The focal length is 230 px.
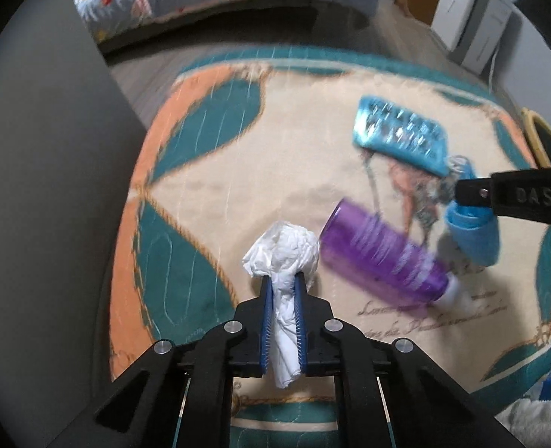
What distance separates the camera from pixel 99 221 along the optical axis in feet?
0.932

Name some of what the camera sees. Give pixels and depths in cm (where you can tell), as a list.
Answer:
- crumpled white tissue (285, 250): 11.3 cm
- purple spray bottle (381, 263): 11.9 cm
- mask (474, 237): 10.3 cm
- grey panel (49, 202)

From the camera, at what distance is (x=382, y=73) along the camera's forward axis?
203 millimetres

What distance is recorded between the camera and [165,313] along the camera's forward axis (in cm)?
13.4

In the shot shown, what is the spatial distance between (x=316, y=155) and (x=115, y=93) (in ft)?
1.059

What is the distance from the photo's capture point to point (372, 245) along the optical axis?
12.0 cm

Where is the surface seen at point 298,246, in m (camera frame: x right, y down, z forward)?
(0.011, 0.011, 0.113)

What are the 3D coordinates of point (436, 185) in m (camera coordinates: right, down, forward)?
(0.139, -0.034, 0.162)

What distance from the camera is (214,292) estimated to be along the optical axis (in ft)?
0.459

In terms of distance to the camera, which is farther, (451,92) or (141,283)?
(451,92)

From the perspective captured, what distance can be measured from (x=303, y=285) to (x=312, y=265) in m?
0.018

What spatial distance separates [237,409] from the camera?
11.1 centimetres

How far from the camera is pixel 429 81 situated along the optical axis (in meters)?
0.197

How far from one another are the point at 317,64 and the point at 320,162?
0.133 meters

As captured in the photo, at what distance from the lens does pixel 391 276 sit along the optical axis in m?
0.119

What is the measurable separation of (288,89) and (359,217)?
154mm

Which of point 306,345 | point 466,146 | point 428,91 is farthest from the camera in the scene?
point 428,91

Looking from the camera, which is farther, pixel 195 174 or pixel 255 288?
pixel 195 174
